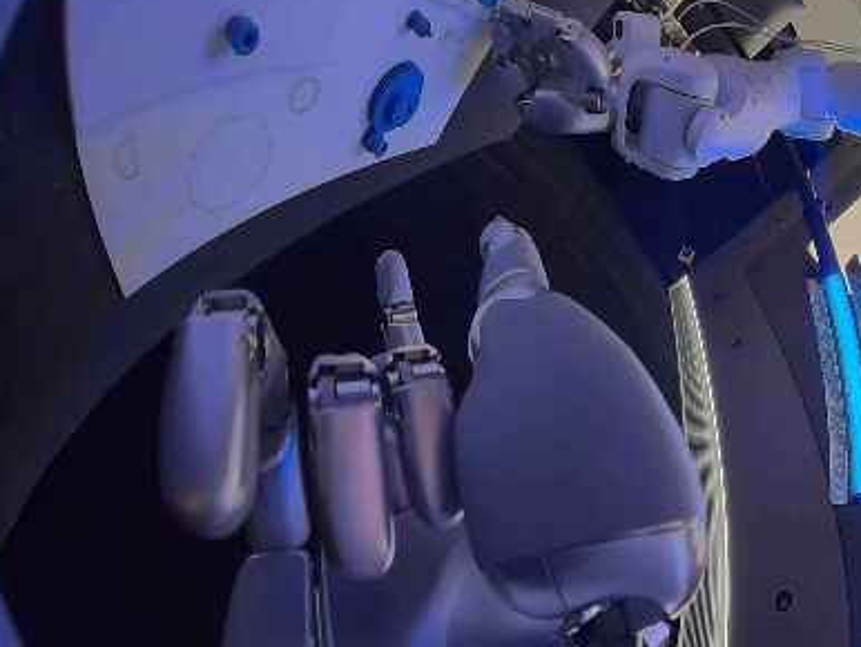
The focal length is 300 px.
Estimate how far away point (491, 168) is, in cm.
132.2
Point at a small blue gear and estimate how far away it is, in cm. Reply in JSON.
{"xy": [398, 92], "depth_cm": 23.0}
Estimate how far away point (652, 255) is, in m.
2.286
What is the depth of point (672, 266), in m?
2.261
